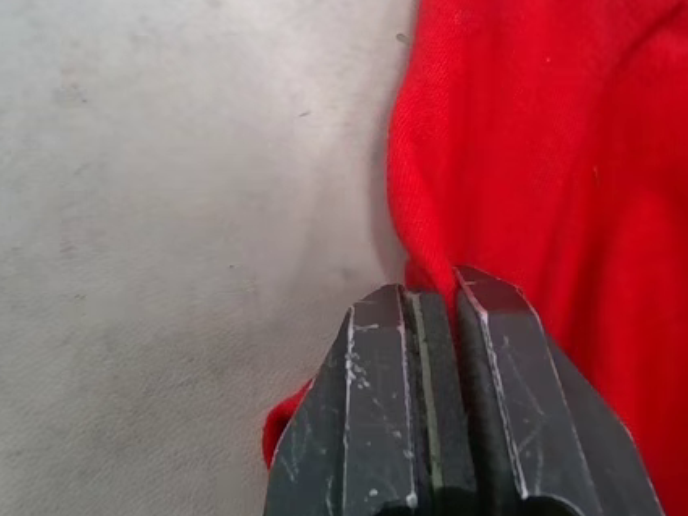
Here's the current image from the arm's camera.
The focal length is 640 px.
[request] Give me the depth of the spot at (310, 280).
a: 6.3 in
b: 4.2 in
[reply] b
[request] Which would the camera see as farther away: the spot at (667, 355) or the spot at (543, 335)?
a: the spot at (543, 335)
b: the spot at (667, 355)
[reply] b
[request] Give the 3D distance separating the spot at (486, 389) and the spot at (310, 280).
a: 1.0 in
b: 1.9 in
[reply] b
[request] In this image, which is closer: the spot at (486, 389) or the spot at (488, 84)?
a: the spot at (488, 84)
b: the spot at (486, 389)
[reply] b
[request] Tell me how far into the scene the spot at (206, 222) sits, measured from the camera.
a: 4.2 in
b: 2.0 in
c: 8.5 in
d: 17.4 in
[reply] a
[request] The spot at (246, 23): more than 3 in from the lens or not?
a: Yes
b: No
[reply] a
